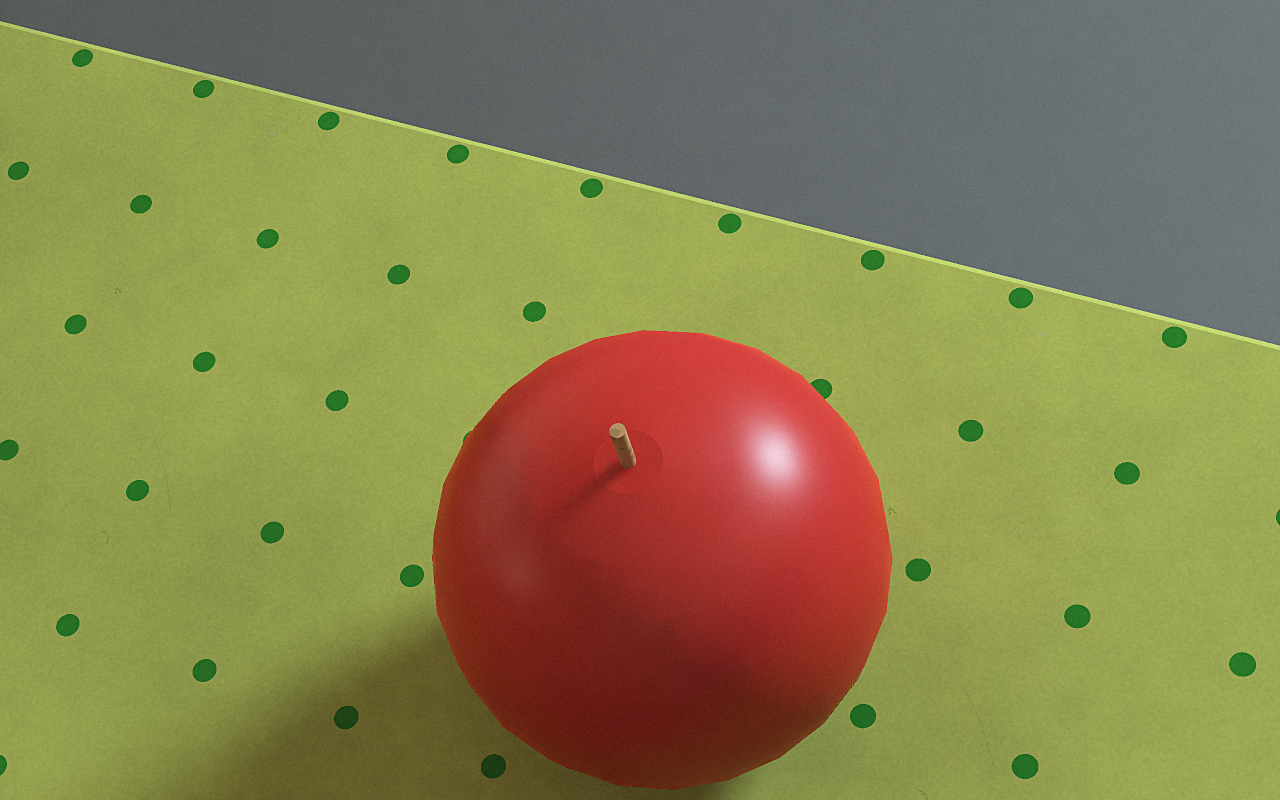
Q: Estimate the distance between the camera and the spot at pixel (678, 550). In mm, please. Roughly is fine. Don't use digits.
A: Four hundred seven millimetres
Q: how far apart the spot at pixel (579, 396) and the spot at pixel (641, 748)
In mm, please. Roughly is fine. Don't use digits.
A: Fifty-six millimetres
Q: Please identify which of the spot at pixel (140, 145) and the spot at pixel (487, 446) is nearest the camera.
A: The spot at pixel (487, 446)
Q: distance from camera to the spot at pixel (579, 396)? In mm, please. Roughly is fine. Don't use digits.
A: Four hundred twenty-two millimetres
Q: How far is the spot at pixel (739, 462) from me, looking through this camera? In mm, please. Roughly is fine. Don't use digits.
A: Four hundred thirteen millimetres
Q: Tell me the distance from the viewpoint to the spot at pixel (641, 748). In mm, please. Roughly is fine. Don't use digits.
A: Four hundred eighteen millimetres
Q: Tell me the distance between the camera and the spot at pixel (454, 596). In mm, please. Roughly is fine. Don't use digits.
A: Four hundred twenty-six millimetres
